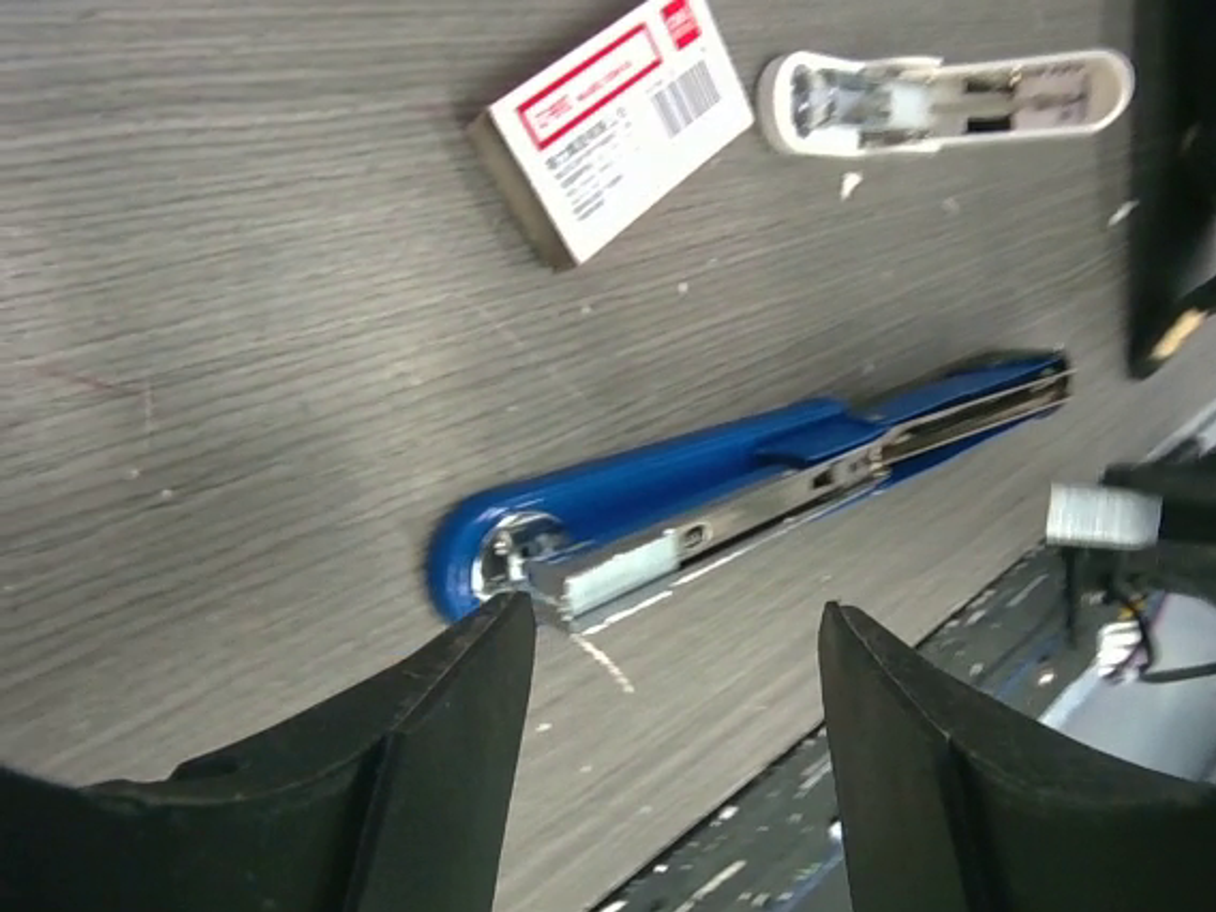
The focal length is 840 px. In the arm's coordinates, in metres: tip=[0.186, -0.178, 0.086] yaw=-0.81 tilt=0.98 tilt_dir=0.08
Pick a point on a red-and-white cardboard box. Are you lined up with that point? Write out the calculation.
Red-and-white cardboard box: at (606, 129)
Where the gripper would land, going straight down: (483, 550)
Error right in the picture ≈ 0.027 m
Error up in the picture ≈ 0.095 m
Picture right, in the arm's axes = (cos(yaw), sin(yaw)) = (cos(-0.81), sin(-0.81)) = (0.689, -0.724)
Picture up, in the arm's axes = (-sin(yaw), cos(yaw)) = (0.724, 0.689)
Move = error right × picture right + error up × picture up = 0.027 × (0.689, -0.724) + 0.095 × (0.724, 0.689) = (0.087, 0.046) m
New position = tip + move = (0.186, -0.178) + (0.087, 0.046) = (0.273, -0.132) m
Distance to move = √(0.087² + 0.046²) = 0.098 m
Lined up (within 0.02 m)? 0.098 ≥ 0.02, so no
